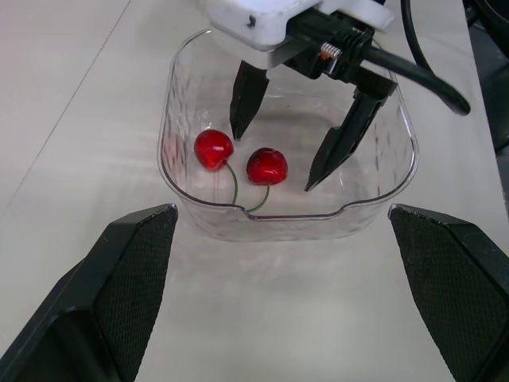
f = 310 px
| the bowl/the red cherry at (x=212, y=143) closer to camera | red cherry |
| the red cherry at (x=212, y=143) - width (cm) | 3.0 |
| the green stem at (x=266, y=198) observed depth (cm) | 24.6 |
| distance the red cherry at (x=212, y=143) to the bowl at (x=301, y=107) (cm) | 9.7 |
